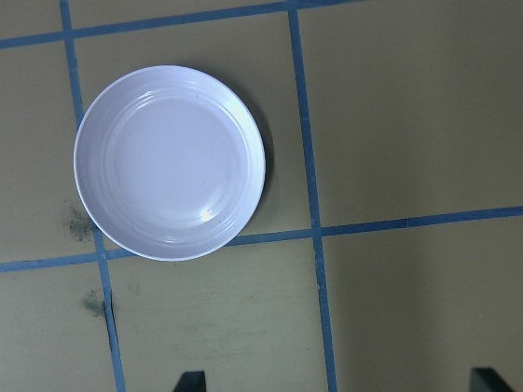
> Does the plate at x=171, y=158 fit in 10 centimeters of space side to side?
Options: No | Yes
No
